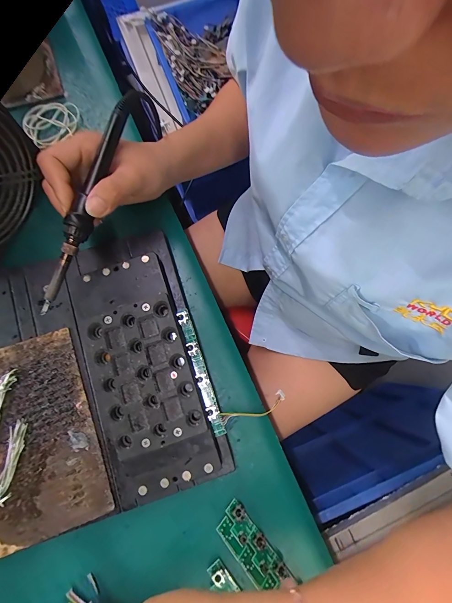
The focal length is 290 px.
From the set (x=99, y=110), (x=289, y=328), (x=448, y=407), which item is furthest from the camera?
(x=289, y=328)

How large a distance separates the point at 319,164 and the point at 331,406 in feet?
1.26

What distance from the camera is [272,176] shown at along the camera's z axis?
0.26m

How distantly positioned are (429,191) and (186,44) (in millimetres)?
632

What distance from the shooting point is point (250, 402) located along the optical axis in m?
0.29

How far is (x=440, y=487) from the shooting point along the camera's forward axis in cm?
43.3

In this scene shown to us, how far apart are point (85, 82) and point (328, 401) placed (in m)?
0.55

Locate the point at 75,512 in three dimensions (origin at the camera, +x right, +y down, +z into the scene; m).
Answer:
(-0.125, 0.175, 0.238)

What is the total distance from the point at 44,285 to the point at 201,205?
48.2 centimetres

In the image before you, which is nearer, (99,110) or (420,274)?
(420,274)

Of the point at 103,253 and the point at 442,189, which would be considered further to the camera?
the point at 103,253

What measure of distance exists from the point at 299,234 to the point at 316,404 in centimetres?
31.5

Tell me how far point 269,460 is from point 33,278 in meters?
0.29

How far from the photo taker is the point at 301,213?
0.842 feet

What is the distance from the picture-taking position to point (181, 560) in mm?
259

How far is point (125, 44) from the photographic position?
0.58 meters

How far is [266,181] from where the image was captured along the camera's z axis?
0.904ft

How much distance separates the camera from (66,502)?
0.780 feet

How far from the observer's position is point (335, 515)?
445mm

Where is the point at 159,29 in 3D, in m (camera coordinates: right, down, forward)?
(-0.124, -0.509, 0.534)

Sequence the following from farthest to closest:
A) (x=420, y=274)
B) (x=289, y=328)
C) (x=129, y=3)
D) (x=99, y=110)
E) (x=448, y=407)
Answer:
(x=129, y=3) → (x=289, y=328) → (x=99, y=110) → (x=448, y=407) → (x=420, y=274)

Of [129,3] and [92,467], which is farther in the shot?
[129,3]

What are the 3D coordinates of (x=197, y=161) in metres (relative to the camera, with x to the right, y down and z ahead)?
(-0.032, -0.161, 0.329)
